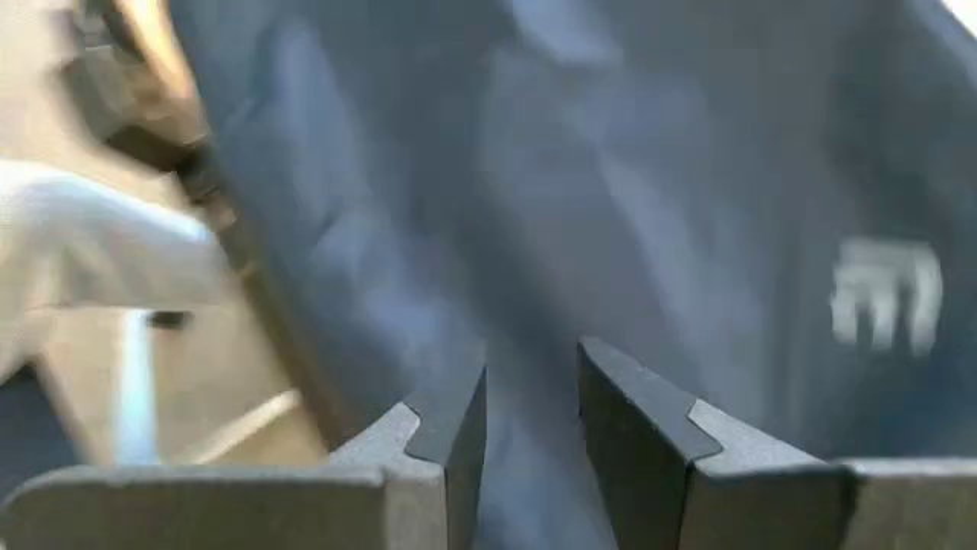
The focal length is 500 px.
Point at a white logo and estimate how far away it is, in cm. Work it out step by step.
Position in the image: (887, 268)
Edges: (880, 349), (892, 241)
Span in the image = √((892 - 880)² + (349 - 241)²) = 109 px
Physical span ≈ 4.9 cm
Distance = focal length · physical span / span in the image = 500 · 4.9 / 109 = 22.5 cm
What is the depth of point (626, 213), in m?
0.234
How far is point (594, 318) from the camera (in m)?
0.226
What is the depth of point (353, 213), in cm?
23.9
